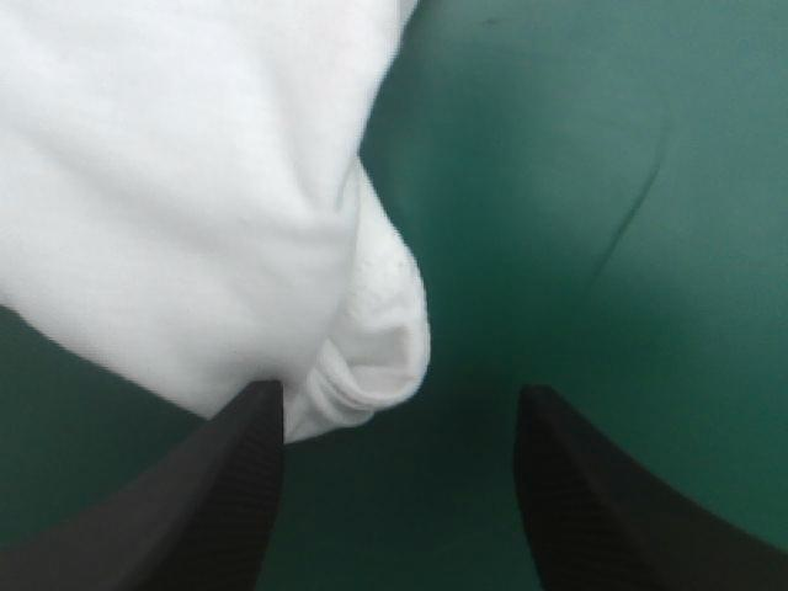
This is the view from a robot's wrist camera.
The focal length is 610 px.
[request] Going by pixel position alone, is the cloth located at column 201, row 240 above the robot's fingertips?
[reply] Yes.
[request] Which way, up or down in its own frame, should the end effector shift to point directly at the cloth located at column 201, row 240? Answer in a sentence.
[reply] It's up in the gripper's frame.
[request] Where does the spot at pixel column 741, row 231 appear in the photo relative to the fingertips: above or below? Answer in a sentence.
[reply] The spot at pixel column 741, row 231 appears above the fingertips in the photo.
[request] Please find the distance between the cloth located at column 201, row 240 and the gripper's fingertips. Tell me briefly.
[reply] Around 5.3 cm, I'd say.
